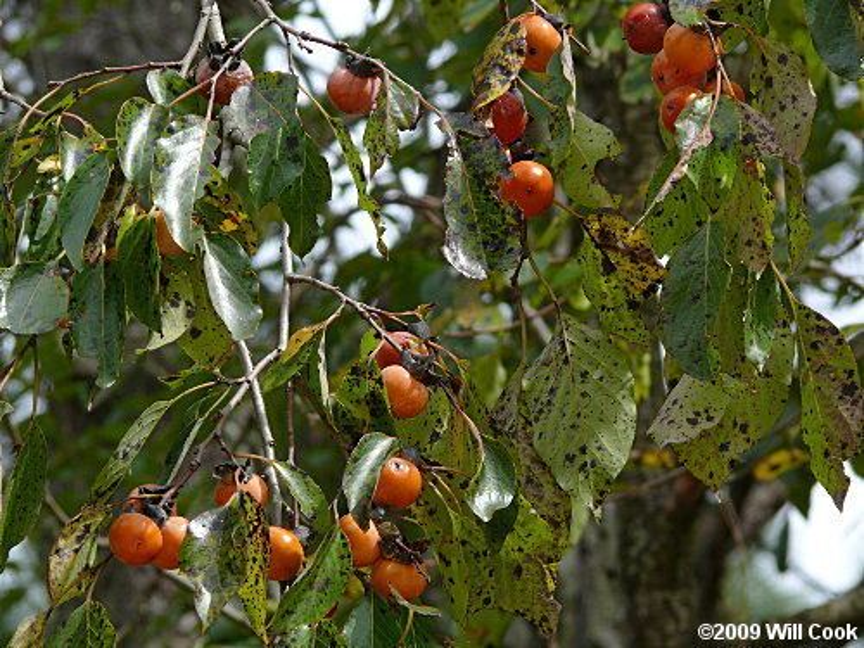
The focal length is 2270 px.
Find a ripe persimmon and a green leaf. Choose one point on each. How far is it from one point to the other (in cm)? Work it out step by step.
Ripe persimmon: at (540, 42), depth ≈ 136.3 cm
Green leaf: at (581, 410), depth ≈ 136.7 cm
Gap across the image ≈ 22.3 cm
Depth gap = 136.7 − 136.3 = 0.4 cm
Distance = √(gap across the image² + depth gap²) = √(22.3² + 0.4²) = 22.3 cm
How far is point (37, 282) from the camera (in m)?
1.321
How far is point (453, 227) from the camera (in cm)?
130.1
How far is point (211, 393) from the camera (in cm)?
135.7
